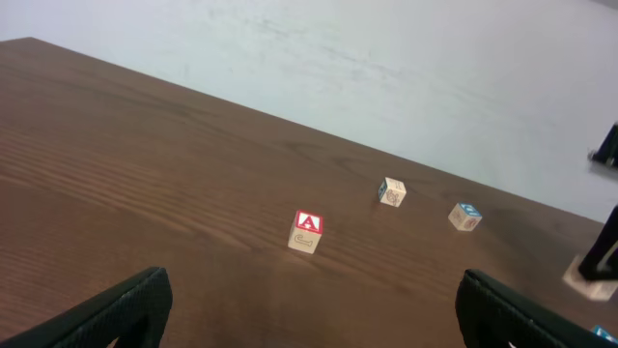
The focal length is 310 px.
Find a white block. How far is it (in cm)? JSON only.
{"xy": [391, 192], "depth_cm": 45.8}
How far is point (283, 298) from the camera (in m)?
0.28
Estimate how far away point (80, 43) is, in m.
0.59
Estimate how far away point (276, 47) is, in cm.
58.2
